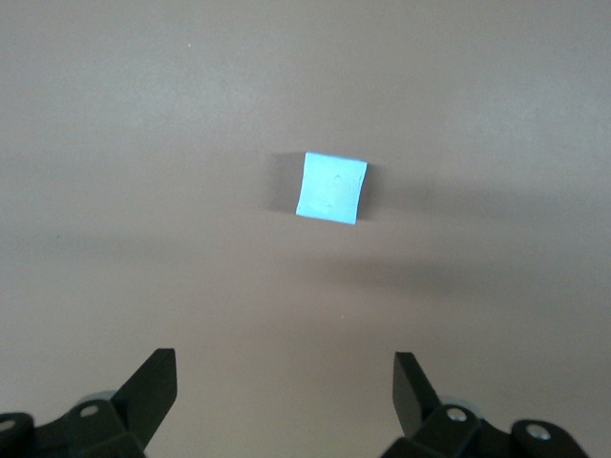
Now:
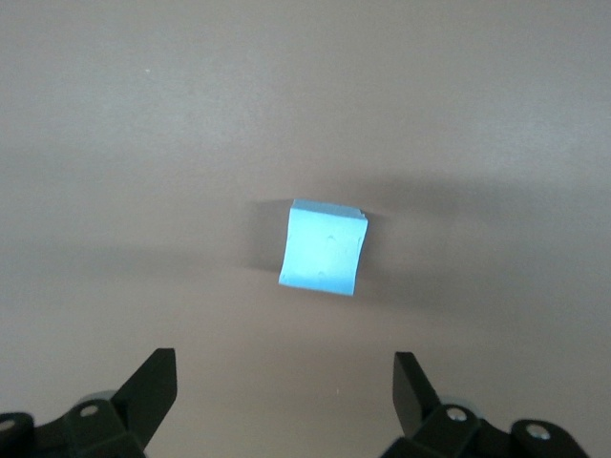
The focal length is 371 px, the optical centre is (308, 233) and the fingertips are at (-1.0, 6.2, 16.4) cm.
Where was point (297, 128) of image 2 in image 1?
[310, 93]
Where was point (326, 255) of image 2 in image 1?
[333, 191]
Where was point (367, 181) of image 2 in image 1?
[367, 137]
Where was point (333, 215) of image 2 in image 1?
[340, 158]
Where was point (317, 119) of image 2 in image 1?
[326, 85]
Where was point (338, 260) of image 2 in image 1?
[343, 195]
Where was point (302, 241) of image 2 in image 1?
[314, 180]
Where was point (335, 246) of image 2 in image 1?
[341, 184]
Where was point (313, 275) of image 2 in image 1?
[323, 207]
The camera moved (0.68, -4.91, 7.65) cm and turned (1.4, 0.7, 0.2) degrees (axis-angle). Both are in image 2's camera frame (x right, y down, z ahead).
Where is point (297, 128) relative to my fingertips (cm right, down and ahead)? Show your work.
In image 1: (310, 93)
Lens distortion: small
Corrected for the turn = (310, 93) rotated by (-1.4, -0.7, -0.2) degrees = (305, 103)
Disparity in y = 103 - 128 = -25 px
Pixels from centre = 103 - 233 = -130 px
Depth = (focal length · move down - pixels from centre · move ahead) / disparity = (371 · (-4.91) - (-130) · 7.65) / (-25) = (-1821.61 - (-994.5)) / (-25) = -827.11 / (-25) = 33.1 cm
Right of the camera = (x - centre x) · depth / focal length = (297 - 308) · 33.1 / 371 = -1.0 cm
Down from the camera = (y - centre y) · depth / focal length = (128 - 233) · 33.1 / 371 = -9.4 cm
From the fingertips = (right, down, depth) - fingertips = (-1.0, -9.4, 33.1) - (-1.0, 6.2, 16.4) = (0.0, -15.6, 16.7) cm
Between the fingers? no
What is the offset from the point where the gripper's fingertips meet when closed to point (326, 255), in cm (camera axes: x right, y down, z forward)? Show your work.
In image 1: (333, 191)
Lens distortion: small
Corrected for the turn = (333, 191) rotated by (-1.4, -0.7, -0.2) degrees = (328, 200)
Disparity in y = 200 - 255 = -55 px
Pixels from centre = 200 - 233 = -33 px
Depth = (focal length · move down - pixels from centre · move ahead) / disparity = (371 · (-4.91) - (-33) · 7.65) / (-55) = (-1821.61 - (-252.45)) / (-55) = -1569.16 / (-55) = 28.5 cm
Right of the camera = (x - centre x) · depth / focal length = (326 - 308) · 28.5 / 371 = 1.4 cm
Down from the camera = (y - centre y) · depth / focal length = (255 - 233) · 28.5 / 371 = 1.7 cm
From the fingertips = (right, down, depth) - fingertips = (1.4, 1.7, 28.5) - (-1.0, 6.2, 16.4) = (2.4, -4.5, 12.1) cm
Between the fingers? no
